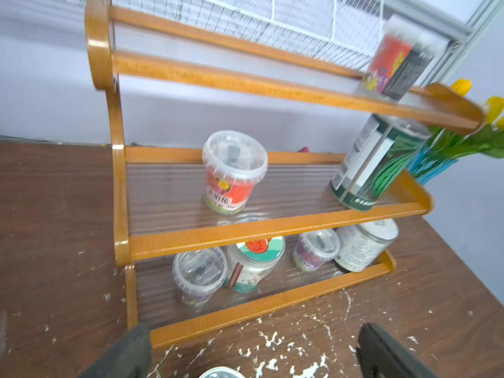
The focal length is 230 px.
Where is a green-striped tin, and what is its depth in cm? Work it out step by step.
Position in the image: (390, 141)
Edge pixels: (354, 142), (397, 175)
Apparent span = √((397 − 354)² + (175 − 142)²) = 54 px
Real span ≈ 6.8 cm
Depth = focal length × real span / apparent span = 230 × 6.8 / 54 = 29.0 cm
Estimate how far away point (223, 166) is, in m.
0.220
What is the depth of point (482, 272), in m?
0.629
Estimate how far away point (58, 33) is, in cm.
38.2
